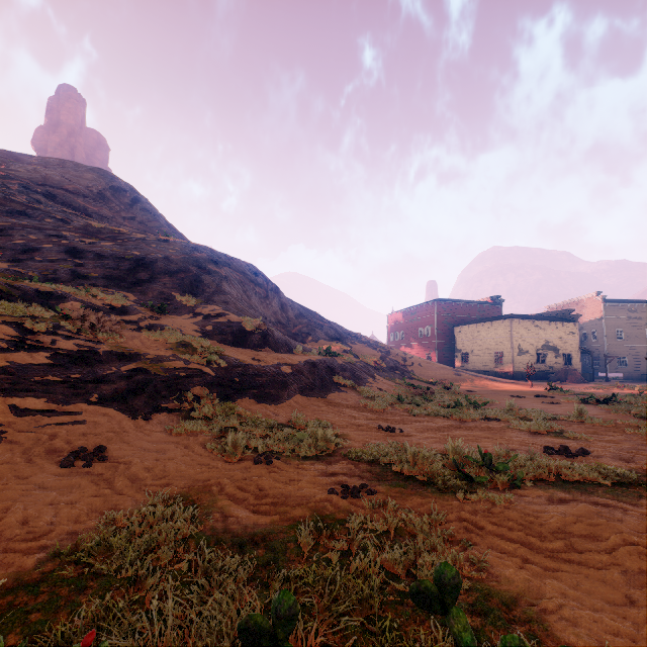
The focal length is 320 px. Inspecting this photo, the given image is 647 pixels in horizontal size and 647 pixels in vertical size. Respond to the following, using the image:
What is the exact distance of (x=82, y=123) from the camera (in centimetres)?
7381

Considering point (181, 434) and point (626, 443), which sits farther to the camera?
point (626, 443)

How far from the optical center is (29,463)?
3.98 meters

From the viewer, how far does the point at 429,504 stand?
355 cm

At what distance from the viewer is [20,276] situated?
11.4 meters

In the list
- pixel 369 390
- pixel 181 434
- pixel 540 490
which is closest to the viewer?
pixel 540 490

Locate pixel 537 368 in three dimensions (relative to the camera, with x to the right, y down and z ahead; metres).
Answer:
(24.79, 5.21, 37.50)

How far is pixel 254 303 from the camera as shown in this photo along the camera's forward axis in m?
22.2

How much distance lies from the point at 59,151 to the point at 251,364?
8766 cm

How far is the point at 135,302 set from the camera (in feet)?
42.8

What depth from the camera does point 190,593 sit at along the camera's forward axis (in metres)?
2.14

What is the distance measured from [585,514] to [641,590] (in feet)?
4.47

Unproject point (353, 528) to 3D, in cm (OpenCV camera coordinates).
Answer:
(28, 189, 299)

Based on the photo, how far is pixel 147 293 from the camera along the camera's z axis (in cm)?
1449

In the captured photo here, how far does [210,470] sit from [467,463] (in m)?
3.71

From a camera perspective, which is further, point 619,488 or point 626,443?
point 626,443

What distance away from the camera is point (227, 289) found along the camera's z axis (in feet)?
64.3

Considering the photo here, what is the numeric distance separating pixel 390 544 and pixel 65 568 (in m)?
2.49

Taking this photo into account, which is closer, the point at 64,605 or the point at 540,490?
the point at 64,605

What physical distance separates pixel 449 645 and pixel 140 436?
16.8 feet

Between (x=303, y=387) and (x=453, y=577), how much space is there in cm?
907

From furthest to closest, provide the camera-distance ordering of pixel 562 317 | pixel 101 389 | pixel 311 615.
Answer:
pixel 562 317
pixel 101 389
pixel 311 615

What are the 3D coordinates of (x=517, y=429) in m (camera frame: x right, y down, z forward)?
(4.81, 2.62, 8.03)
